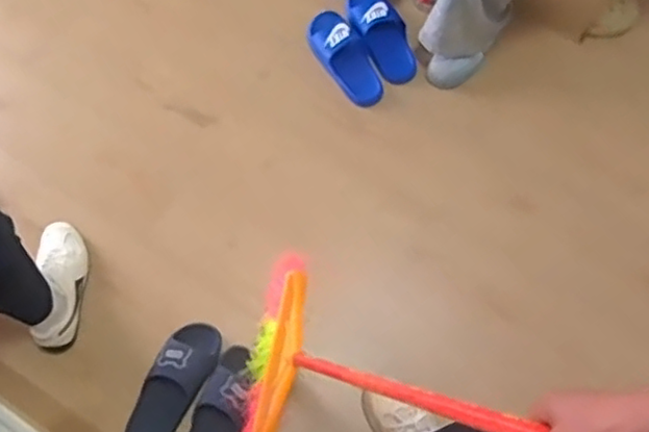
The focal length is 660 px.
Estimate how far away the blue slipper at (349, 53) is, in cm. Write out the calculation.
Edges: (314, 17), (380, 100)
Real span parallel to the image plane: about 27.1 cm
Span in the image = sqrt((380 - 314)^2 + (100 - 17)^2) = 106 px
Distance from the camera = focal length * real span / span in the image = 660 * 27.1 / 106 = 168.7 cm
